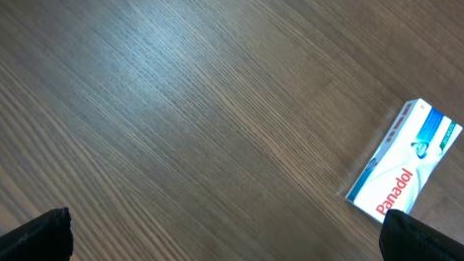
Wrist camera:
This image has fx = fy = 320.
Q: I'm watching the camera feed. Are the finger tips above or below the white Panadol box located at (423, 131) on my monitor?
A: below
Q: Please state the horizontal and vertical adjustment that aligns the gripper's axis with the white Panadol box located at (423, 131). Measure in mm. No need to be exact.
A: 185 mm to the right; 77 mm down
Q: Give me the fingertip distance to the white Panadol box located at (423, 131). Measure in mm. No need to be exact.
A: 277 mm
